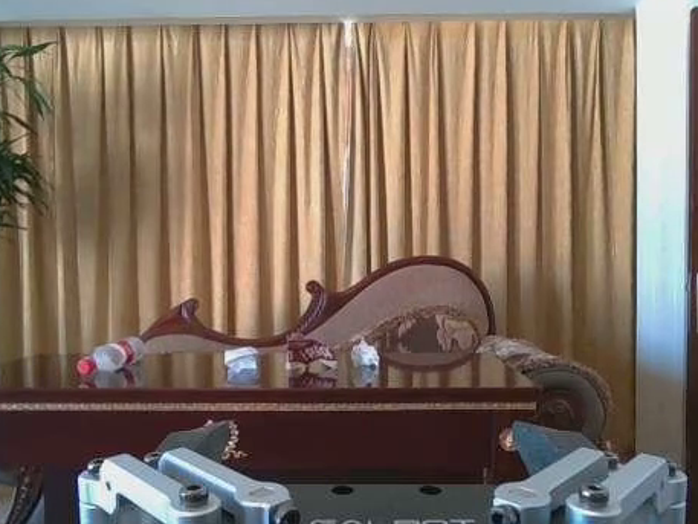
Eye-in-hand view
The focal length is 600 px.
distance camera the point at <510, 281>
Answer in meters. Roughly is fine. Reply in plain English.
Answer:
Relative to the camera, the point at <510, 281> sits at a depth of 3.27 meters.
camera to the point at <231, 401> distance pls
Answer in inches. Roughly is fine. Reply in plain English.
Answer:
The camera sees the point at <231, 401> at a depth of 43 inches.
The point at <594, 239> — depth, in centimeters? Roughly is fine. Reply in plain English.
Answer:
Along the camera's viewing axis, the point at <594, 239> is 328 centimeters out.
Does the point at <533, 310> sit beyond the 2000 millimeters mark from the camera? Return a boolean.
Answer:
True
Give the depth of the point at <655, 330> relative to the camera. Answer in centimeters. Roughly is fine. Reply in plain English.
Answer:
The point at <655, 330> appears at a camera distance of 266 centimeters.
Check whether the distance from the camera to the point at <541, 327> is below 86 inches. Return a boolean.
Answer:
False
